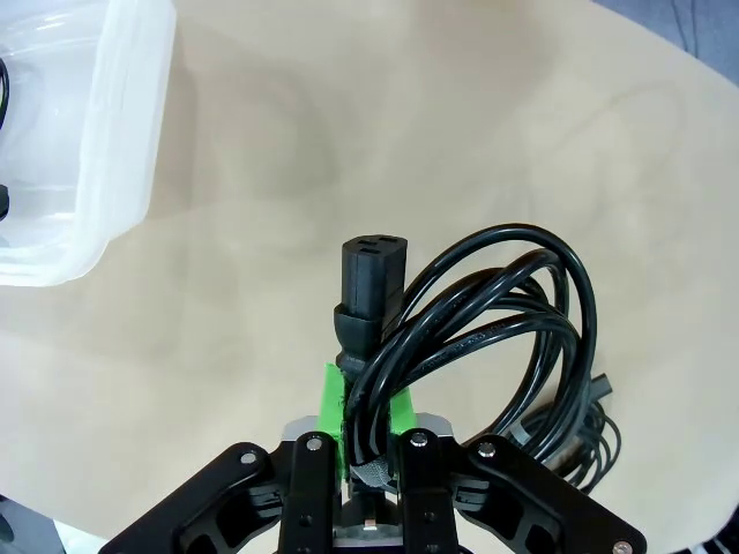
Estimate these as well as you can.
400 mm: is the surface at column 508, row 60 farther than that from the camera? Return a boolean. false
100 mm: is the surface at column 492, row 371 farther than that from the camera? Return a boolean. true
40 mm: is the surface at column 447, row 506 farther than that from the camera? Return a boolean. true
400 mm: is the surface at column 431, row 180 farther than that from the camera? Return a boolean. false
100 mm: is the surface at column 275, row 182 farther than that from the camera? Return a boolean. true
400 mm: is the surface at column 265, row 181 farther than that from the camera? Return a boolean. false
